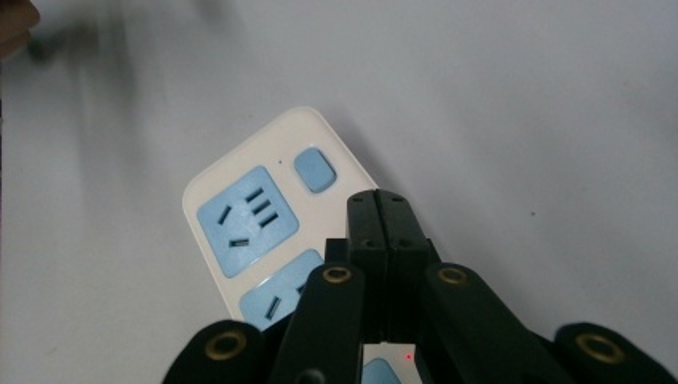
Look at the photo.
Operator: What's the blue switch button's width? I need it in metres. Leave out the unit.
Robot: 0.012
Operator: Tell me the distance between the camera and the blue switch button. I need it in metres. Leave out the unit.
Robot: 0.134
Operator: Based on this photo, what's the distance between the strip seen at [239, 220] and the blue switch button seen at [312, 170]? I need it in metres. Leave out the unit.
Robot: 0.035
